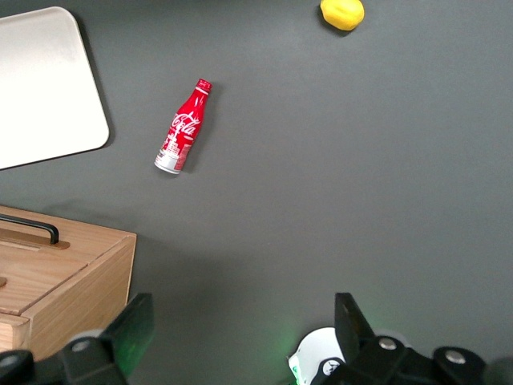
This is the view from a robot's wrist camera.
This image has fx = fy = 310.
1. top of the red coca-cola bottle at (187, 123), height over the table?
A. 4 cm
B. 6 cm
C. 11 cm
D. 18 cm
B. 6 cm
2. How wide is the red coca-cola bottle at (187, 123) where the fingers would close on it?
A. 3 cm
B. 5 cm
B. 5 cm
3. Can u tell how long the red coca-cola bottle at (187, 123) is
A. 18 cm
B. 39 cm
A. 18 cm
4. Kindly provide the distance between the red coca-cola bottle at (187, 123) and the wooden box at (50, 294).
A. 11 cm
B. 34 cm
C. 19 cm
B. 34 cm
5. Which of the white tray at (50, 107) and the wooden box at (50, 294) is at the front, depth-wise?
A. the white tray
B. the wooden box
B. the wooden box
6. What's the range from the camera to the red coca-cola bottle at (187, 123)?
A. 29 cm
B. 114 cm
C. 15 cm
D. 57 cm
D. 57 cm
